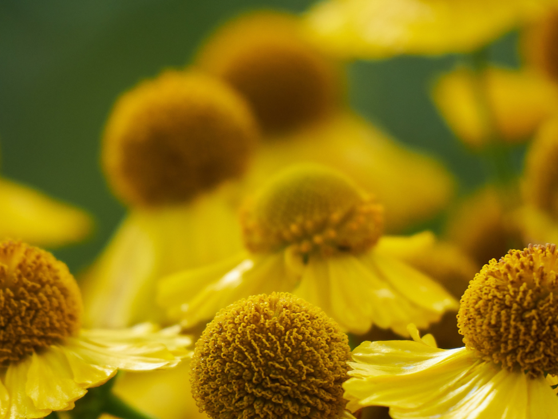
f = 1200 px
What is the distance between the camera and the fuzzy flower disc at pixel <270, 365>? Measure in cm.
Roughly 13.9 centimetres
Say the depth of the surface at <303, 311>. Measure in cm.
Roughly 14.3 centimetres
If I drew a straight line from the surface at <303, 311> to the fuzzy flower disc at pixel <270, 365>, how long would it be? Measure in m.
Roughly 0.008 metres
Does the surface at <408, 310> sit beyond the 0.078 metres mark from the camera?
Yes
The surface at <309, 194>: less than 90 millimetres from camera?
No
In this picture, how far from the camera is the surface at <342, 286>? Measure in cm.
Roughly 17.1 centimetres
